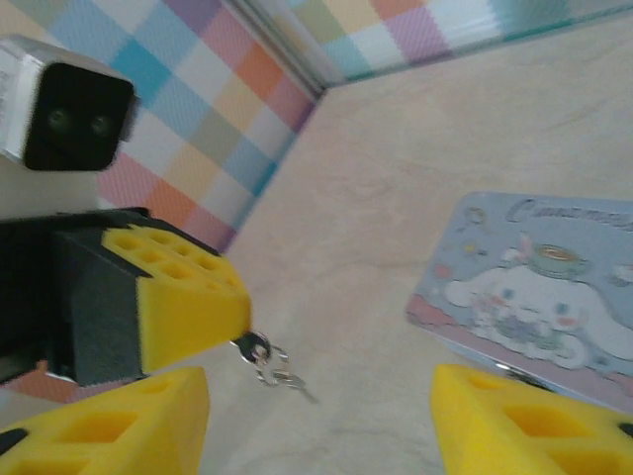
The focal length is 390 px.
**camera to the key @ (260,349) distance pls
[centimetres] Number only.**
16.1

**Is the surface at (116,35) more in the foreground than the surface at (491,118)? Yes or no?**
No.

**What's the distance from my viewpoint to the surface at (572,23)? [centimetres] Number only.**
48.7

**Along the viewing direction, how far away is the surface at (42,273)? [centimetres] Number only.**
14.6

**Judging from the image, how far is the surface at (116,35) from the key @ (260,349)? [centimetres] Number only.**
70.2

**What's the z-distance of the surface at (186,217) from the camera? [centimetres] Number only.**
77.2

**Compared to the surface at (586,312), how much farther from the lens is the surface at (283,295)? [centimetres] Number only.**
32.8

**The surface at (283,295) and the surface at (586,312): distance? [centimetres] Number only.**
39.0

